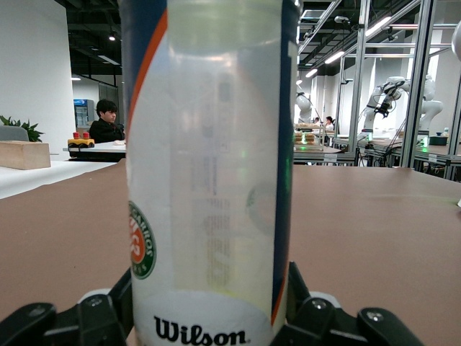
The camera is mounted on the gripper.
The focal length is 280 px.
**Question:** How far do you have to raise or lower the gripper, in its own frame, to point straight at the can at 210,64? (in centimeters) Count down as positive.
**Answer:** -10.4

**Question:** What's the depth of the can at 210,64 in this frame? (in centimeters)
**Answer:** 8.9

